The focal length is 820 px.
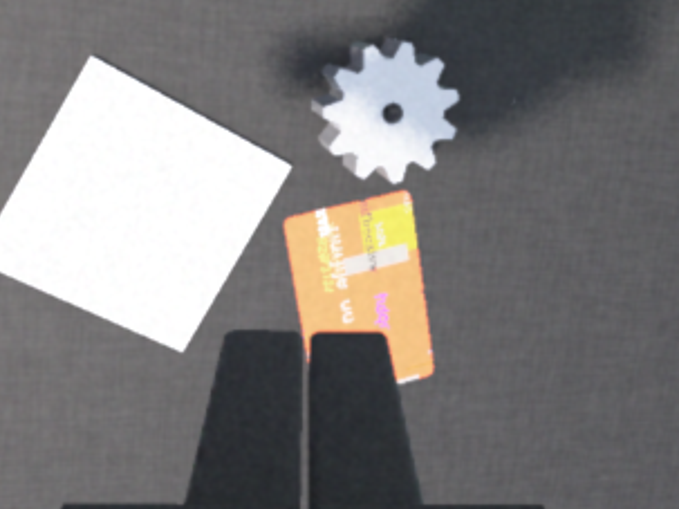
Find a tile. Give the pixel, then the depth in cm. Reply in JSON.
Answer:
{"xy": [133, 207], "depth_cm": 30.8}

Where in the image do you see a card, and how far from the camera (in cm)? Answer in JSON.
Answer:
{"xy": [364, 276], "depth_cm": 34.7}

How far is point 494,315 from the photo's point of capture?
0.372 metres

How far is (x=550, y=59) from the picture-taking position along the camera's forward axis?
338 millimetres

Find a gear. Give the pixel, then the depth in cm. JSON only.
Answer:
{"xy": [402, 117], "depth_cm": 30.9}

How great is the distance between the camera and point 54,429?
33.4 cm

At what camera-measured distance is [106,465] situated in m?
0.345
